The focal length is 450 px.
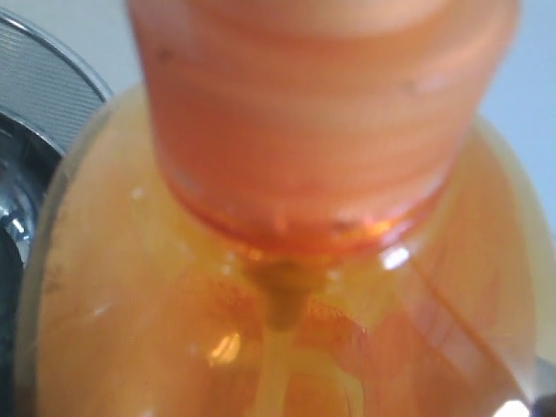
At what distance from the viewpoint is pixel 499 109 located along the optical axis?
372 millimetres

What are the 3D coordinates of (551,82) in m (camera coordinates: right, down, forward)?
(0.206, -0.095, 0.339)

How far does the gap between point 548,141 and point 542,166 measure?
0.023 metres

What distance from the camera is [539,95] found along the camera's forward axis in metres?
0.349

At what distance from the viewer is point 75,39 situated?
312mm

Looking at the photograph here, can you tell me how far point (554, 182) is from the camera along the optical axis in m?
0.378

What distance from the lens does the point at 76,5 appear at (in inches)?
12.89

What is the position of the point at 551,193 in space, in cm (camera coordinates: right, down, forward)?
(23.0, -1.3, 38.2)

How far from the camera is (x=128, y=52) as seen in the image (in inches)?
12.71

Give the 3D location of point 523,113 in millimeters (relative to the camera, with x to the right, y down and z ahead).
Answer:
(197, -77, 363)

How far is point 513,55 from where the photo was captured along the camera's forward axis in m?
0.342

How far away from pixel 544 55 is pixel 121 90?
0.998ft

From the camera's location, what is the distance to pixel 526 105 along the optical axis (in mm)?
358

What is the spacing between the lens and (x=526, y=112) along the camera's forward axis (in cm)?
36.2
